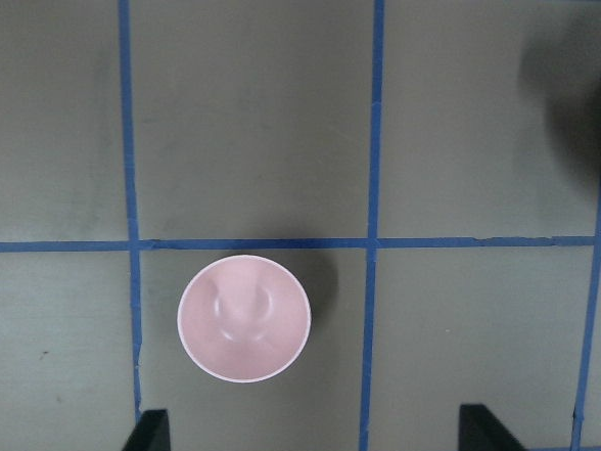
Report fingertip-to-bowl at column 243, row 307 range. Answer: About 321 millimetres.
